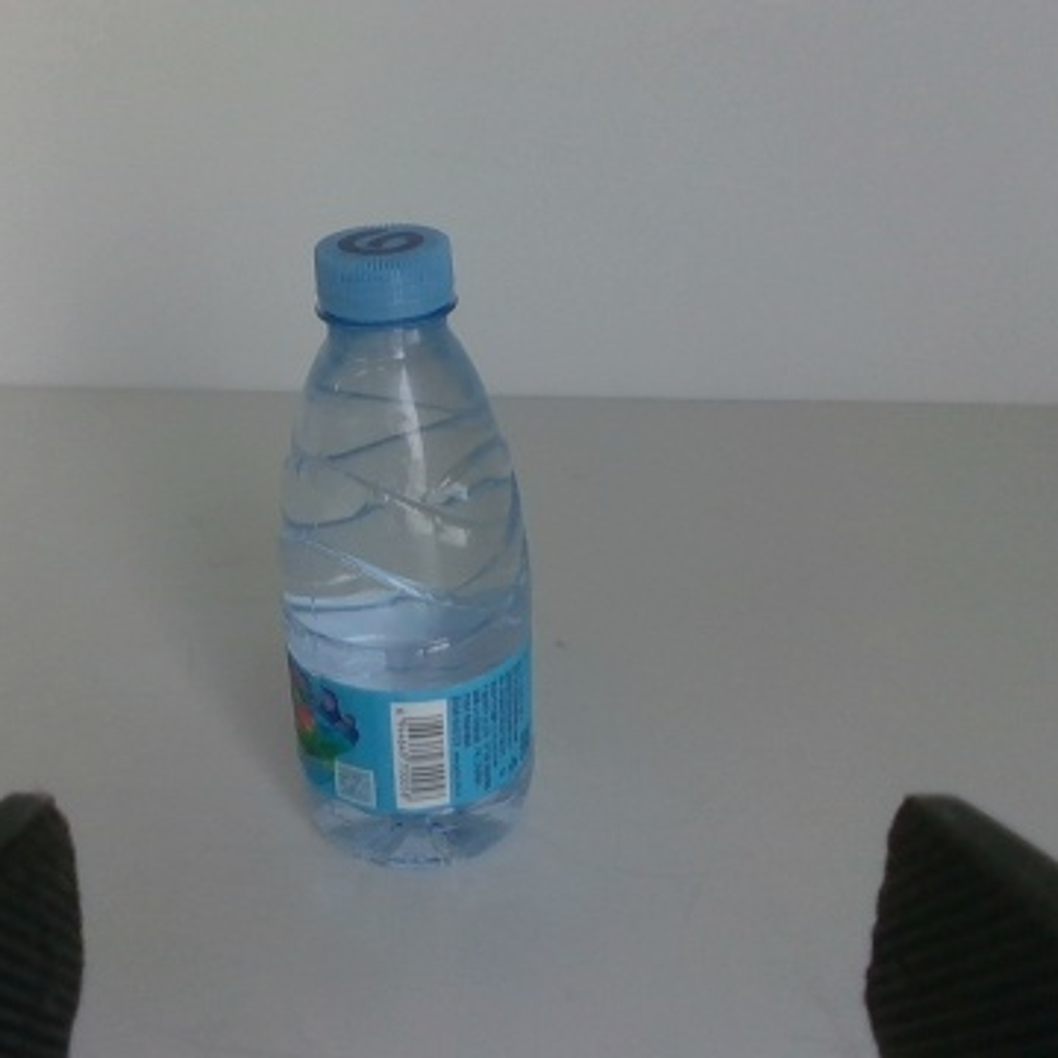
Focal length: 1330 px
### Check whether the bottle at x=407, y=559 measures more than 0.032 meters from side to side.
yes

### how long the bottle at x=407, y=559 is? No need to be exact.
0.16 meters

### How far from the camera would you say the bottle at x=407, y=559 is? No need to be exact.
0.32 meters

